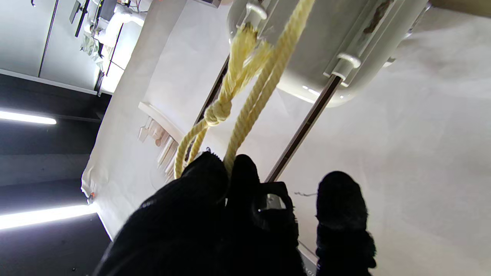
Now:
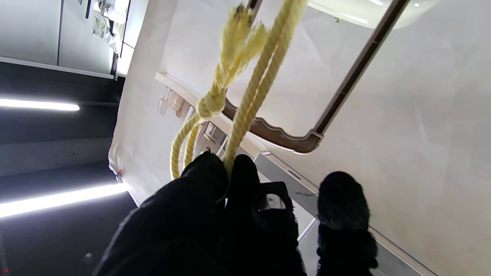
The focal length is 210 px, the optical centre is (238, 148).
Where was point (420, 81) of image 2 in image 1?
[363, 136]
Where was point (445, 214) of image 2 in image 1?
[382, 251]
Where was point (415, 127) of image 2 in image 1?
[359, 174]
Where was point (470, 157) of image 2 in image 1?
[400, 203]
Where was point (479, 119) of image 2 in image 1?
[406, 172]
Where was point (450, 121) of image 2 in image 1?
[385, 172]
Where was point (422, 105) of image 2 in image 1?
[364, 156]
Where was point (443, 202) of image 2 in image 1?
[380, 241]
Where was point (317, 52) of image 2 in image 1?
[284, 102]
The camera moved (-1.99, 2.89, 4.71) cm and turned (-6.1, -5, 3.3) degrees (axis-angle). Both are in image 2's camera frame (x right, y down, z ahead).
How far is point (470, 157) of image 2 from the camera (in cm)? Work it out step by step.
Same point in image 1: (400, 203)
Lens distortion: too large to triangulate
Estimated depth ≈ 30.4 cm
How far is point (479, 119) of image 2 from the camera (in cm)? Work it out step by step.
Same point in image 1: (406, 172)
Lens distortion: too large to triangulate
Estimated depth ≈ 30.2 cm
